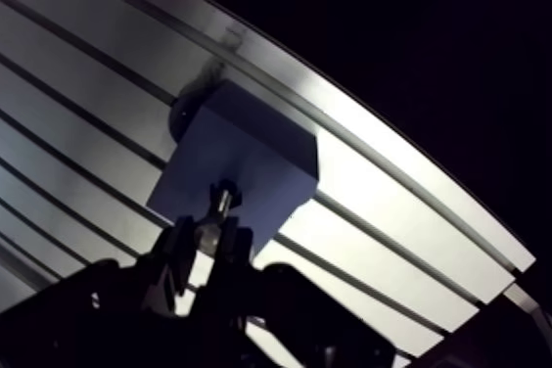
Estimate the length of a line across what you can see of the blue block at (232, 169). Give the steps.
Physical size: about 7.3 cm
Endpoints: (181, 139), (296, 207)
Size in pixels = sqrt((296 - 181)^2 + (207 - 139)^2) = 134 px
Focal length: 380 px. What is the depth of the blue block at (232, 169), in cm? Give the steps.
Distance from the camera = focal length * physical size / size in pixels = 380 * 7.3 / 134 = 20.7 cm
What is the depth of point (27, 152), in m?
0.287
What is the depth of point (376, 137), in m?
0.258
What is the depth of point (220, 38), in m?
0.233
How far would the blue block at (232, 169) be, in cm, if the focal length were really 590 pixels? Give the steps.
Distance from the camera = focal length * physical size / size in pixels = 590 * 7.3 / 134 = 32.1 cm
